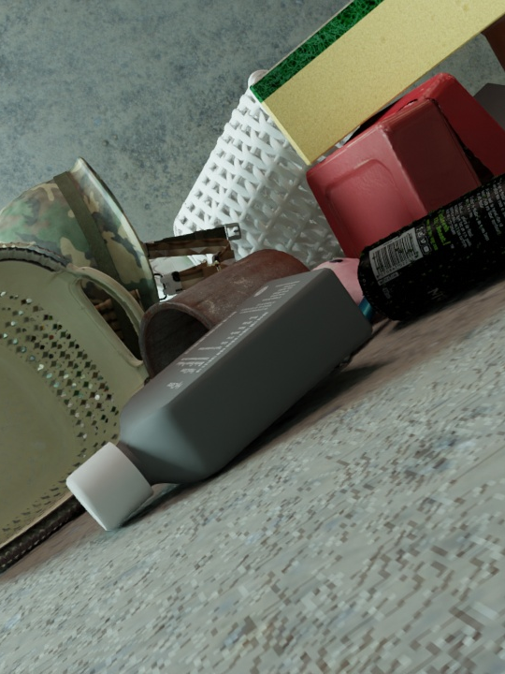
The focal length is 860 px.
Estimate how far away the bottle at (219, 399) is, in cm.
46.9
